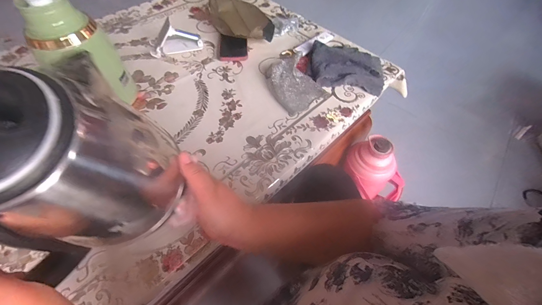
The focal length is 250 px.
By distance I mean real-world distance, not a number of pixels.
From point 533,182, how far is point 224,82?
1.331 meters

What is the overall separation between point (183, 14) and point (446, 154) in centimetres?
136.3

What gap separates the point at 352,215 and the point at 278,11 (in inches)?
29.34

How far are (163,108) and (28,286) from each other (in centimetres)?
43.6

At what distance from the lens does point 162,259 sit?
386 mm

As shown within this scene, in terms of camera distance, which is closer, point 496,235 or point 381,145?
point 496,235

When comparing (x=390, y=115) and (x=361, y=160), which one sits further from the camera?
(x=390, y=115)

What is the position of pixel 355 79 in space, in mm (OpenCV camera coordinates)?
(219, -188, 637)

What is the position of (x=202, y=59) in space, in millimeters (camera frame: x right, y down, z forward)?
(-187, -255, 673)

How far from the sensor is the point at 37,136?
144 mm

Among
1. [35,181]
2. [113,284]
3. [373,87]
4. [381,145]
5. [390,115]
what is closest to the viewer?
[35,181]

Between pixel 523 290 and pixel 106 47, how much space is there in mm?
656

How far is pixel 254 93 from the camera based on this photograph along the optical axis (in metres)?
0.603

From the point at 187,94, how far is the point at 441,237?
1.837 ft

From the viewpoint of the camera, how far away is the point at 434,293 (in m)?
0.205

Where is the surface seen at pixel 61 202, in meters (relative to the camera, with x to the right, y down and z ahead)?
(-0.167, 0.040, 0.197)

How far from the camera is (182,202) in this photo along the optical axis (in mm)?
302

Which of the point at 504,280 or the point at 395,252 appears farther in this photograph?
the point at 395,252

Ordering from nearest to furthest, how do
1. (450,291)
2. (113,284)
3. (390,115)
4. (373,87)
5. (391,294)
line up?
(450,291) < (391,294) < (113,284) < (373,87) < (390,115)

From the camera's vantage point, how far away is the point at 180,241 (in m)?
0.402

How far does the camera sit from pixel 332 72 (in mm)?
630

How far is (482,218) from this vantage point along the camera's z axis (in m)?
0.228

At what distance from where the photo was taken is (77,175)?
0.196 metres
